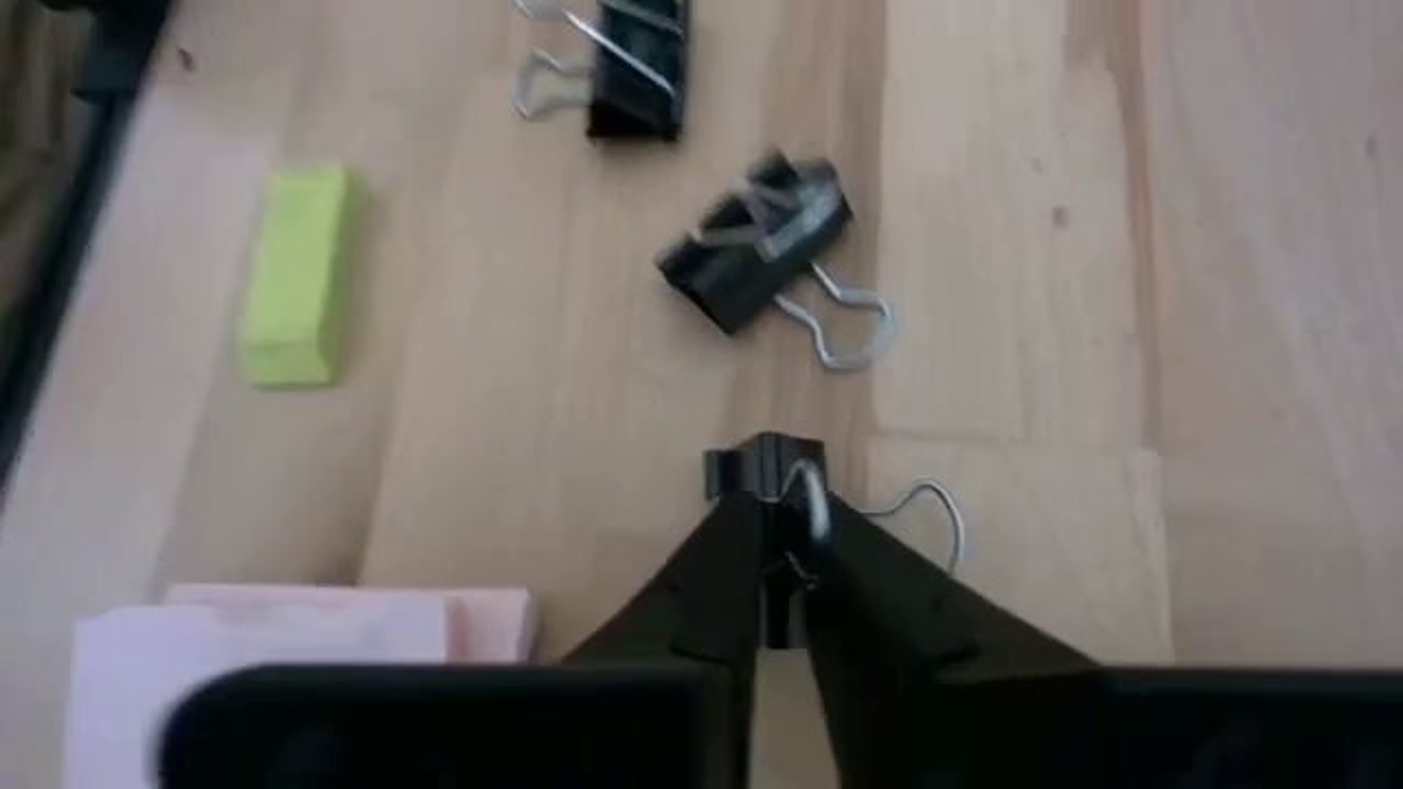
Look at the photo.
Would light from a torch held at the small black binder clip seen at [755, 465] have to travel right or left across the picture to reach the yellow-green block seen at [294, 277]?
Left.
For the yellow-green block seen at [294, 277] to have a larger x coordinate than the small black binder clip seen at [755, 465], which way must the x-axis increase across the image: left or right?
Left.
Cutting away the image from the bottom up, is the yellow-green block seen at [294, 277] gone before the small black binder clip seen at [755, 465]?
No.
